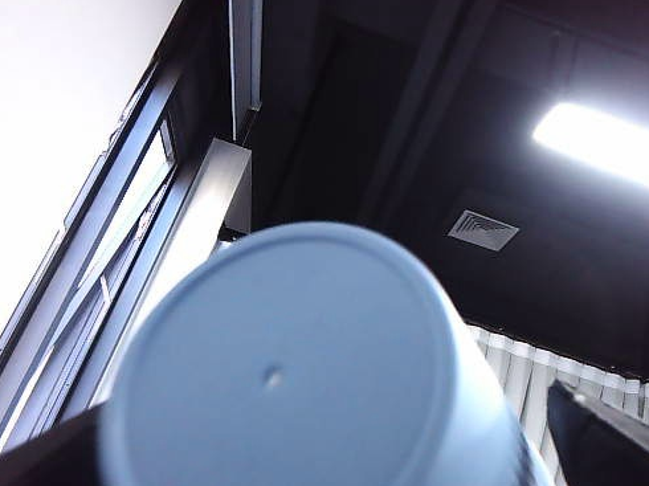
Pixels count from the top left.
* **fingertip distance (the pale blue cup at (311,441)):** 2 inches
